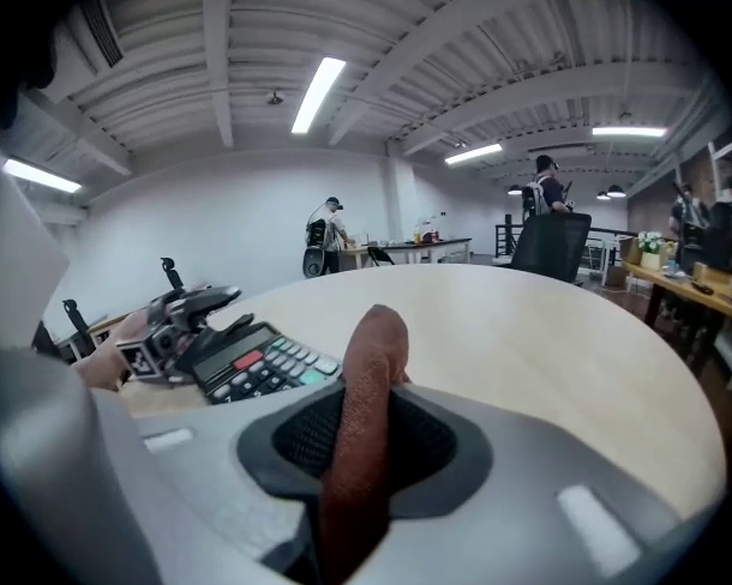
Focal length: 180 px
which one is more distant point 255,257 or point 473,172 point 473,172
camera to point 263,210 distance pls 2.61 meters
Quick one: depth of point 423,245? 1.81 meters
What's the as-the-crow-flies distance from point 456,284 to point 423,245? 1.46 meters
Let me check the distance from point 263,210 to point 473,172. 6.42 meters
